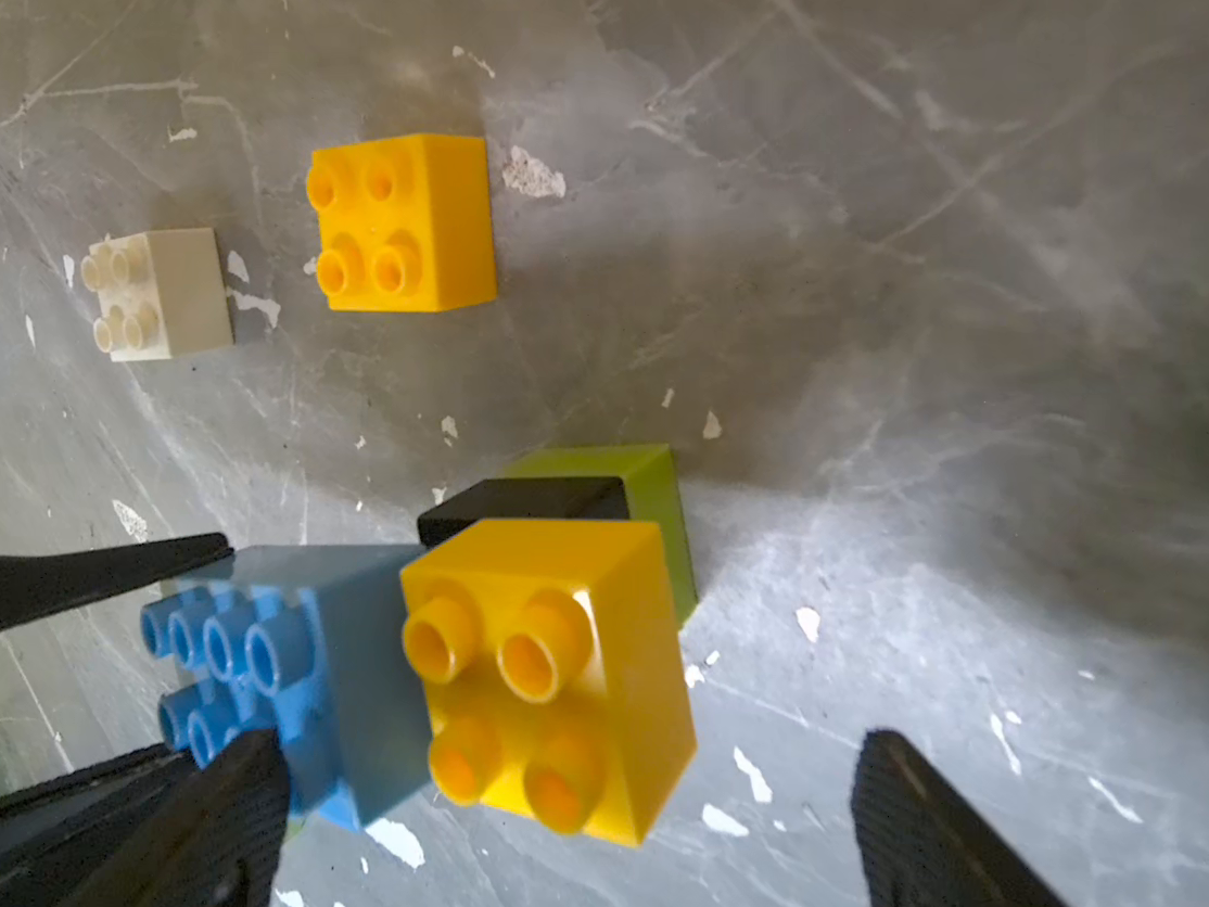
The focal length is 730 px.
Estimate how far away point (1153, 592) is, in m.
0.105
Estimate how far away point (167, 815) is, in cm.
7.6
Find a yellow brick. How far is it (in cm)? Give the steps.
Position in the image: (542, 650)
Edges: (428, 705), (681, 662)
Apparent size = sqrt((681 - 428)^2 + (705 - 662)^2) = 257 px
Real size: about 3.4 cm
Distance = focal length * real size / apparent size = 730 * 3.4 / 257 = 9.7 cm
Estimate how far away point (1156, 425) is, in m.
0.102
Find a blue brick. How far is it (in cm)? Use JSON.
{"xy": [288, 636], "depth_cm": 9.9}
